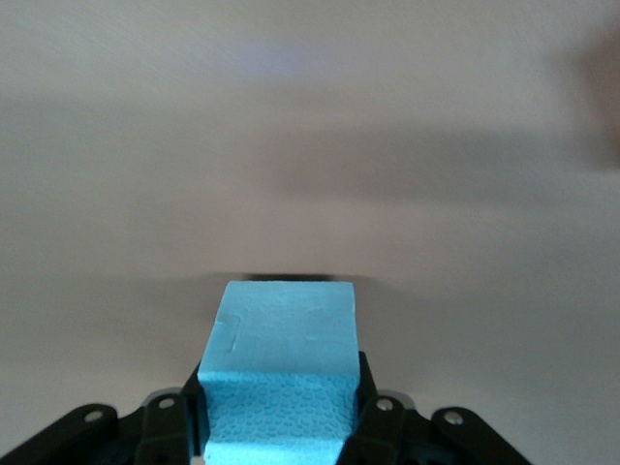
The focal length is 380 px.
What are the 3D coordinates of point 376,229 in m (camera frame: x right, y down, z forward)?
(0.030, -0.002, 0.179)

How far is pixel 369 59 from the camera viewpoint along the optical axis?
153 millimetres

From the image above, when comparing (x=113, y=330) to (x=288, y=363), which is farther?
(x=113, y=330)

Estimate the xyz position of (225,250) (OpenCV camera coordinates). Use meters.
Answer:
(-0.043, 0.008, 0.184)

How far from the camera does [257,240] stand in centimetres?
18.2

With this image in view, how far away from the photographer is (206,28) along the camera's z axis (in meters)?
0.15

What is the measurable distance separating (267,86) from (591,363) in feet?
0.74

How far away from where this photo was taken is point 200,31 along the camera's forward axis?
0.15 meters

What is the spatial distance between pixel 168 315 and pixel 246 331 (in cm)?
7.3

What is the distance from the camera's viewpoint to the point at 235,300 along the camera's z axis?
0.530ft

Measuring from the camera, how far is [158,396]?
118 mm

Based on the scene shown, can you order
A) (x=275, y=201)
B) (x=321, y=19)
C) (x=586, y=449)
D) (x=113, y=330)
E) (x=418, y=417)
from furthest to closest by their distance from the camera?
(x=586, y=449)
(x=113, y=330)
(x=275, y=201)
(x=321, y=19)
(x=418, y=417)

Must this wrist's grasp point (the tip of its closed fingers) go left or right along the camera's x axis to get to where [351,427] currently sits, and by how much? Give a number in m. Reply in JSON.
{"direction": "right", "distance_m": 0.024}

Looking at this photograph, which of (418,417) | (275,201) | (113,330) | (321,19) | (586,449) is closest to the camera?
(418,417)

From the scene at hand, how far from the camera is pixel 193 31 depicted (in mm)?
150

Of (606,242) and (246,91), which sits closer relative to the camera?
(246,91)

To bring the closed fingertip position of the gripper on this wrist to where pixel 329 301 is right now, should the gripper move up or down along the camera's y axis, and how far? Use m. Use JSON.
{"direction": "up", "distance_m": 0.031}

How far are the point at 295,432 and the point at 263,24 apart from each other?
6.11 inches

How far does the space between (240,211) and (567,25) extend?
0.512ft

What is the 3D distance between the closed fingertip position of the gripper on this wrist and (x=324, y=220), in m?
0.07

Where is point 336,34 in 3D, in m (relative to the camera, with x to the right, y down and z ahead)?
(0.010, -0.080, 0.150)

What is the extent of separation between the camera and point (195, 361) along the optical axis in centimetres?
20.8

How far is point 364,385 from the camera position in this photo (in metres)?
0.13

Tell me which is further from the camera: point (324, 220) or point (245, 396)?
point (324, 220)

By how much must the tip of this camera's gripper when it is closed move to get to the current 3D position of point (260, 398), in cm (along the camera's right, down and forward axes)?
(-0.7, -0.3, -3.4)

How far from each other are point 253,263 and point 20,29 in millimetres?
136

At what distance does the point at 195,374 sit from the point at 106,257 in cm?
8.7
